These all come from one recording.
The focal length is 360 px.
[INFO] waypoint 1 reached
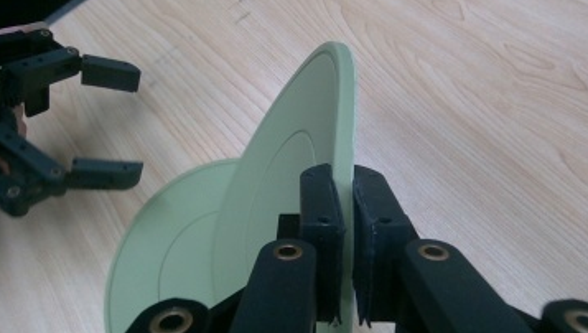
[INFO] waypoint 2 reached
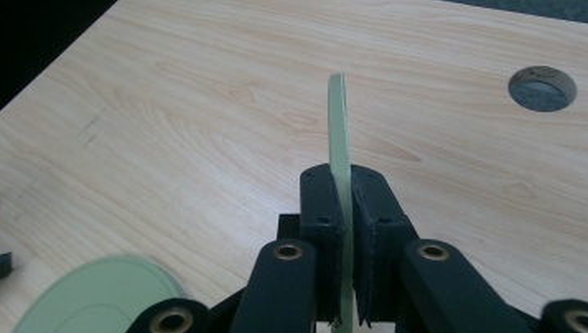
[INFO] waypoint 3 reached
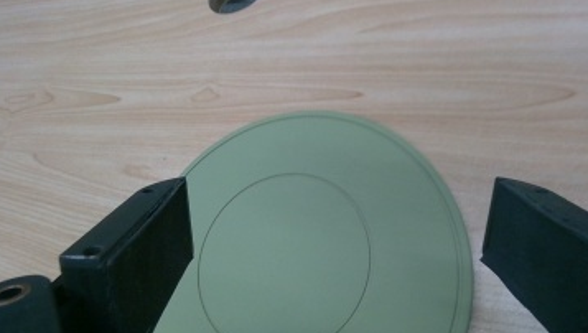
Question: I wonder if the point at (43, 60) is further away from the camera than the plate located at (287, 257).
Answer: yep

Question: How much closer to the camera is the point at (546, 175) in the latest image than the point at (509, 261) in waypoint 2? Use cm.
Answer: 8.3 centimeters

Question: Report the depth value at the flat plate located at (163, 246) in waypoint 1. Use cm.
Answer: 23.8 centimeters

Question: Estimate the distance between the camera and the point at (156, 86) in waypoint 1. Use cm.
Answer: 31.4 centimeters

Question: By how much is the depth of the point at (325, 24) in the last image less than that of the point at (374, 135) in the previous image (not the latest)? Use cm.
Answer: 7.5 centimeters

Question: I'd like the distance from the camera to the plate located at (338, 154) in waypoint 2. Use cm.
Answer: 10.8 centimeters

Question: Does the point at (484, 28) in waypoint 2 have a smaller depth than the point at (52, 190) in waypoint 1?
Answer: nope

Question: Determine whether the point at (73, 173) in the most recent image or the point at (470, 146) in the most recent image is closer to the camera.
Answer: the point at (470, 146) in the most recent image

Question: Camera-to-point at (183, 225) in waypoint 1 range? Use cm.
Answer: 24.2 centimeters

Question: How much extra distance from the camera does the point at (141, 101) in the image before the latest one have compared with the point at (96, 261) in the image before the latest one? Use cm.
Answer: 10.3 centimeters

